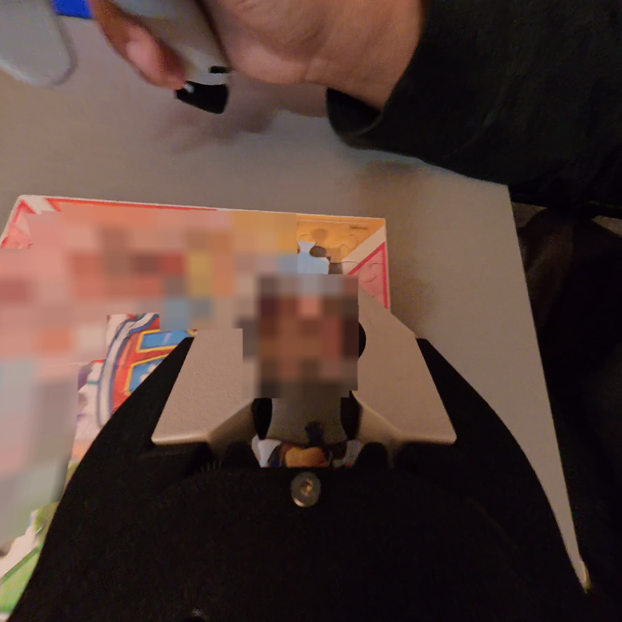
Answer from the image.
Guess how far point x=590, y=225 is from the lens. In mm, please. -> 282
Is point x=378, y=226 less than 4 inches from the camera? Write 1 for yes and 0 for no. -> 0
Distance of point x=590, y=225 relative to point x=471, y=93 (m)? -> 0.245
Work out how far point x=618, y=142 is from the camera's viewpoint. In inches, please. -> 7.6
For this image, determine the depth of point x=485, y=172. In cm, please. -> 20.7
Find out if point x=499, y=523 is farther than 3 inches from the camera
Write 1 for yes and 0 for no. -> 0
